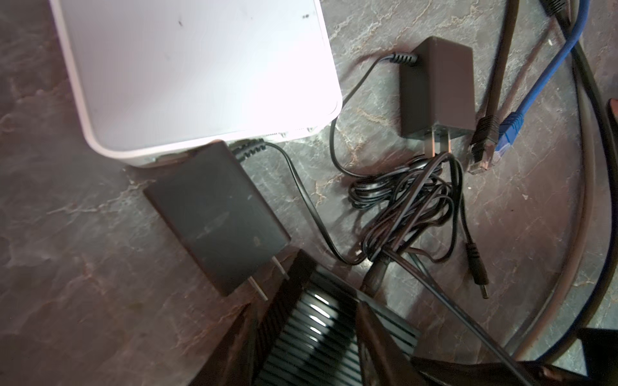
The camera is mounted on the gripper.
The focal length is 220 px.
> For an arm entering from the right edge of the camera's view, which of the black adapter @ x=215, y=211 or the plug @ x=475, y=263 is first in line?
the plug
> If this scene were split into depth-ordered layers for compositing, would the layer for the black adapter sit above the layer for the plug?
yes
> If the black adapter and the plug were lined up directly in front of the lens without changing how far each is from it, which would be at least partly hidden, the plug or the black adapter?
the plug
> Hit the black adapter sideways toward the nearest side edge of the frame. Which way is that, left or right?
left
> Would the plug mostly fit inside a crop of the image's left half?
no
